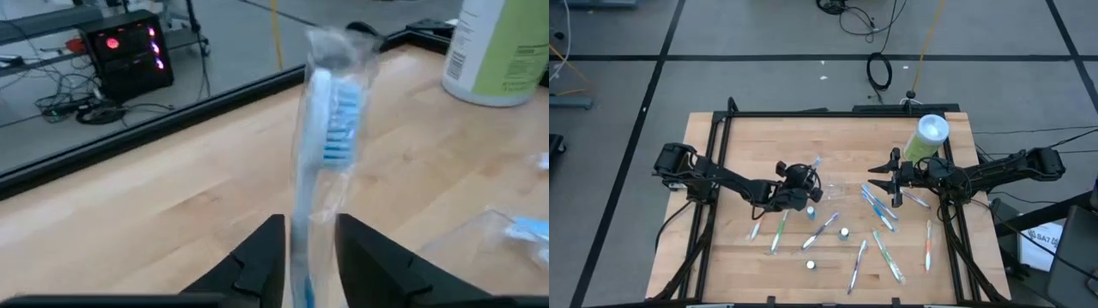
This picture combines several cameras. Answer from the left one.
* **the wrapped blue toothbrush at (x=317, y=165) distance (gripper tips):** 20 mm
